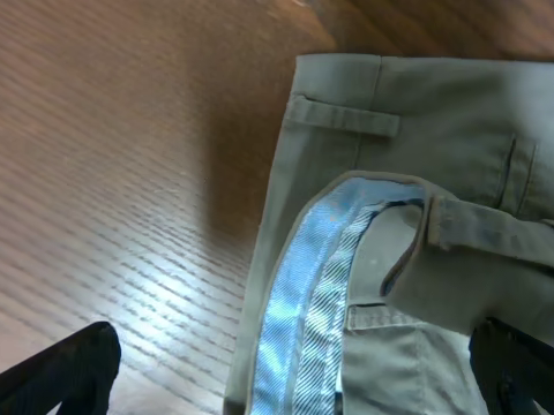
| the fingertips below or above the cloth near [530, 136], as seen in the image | below |
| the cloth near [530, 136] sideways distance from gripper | right: 11.3 centimetres |
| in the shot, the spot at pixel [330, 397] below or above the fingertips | below |
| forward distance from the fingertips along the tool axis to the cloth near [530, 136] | 10.5 centimetres |
